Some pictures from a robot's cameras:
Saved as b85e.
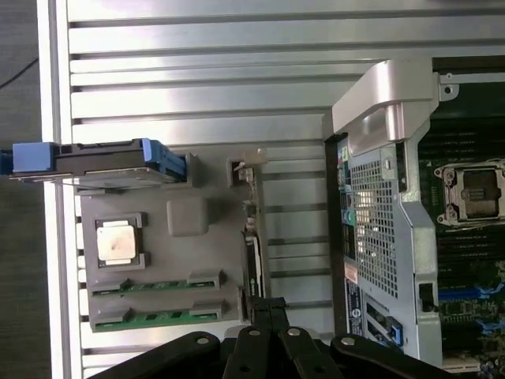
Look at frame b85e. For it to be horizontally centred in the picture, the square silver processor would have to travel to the right.
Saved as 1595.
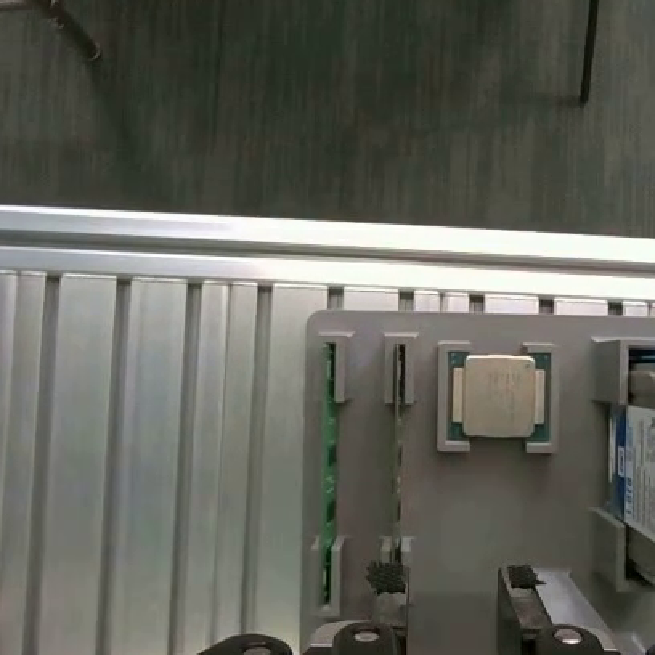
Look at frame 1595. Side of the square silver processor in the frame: right.
